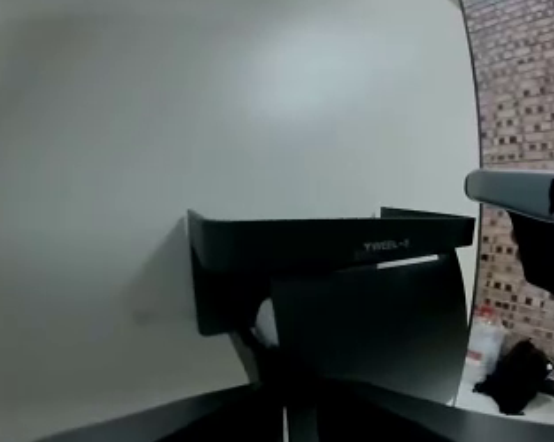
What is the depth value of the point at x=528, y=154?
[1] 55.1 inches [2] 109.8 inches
1
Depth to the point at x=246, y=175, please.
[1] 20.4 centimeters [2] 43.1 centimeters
1
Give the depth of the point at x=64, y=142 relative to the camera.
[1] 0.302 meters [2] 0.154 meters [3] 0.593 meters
2
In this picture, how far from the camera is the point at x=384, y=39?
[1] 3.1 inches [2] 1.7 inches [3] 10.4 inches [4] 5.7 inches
3
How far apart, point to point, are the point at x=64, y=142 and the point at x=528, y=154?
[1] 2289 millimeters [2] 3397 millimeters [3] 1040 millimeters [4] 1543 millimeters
1
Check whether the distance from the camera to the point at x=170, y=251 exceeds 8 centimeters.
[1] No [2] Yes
2
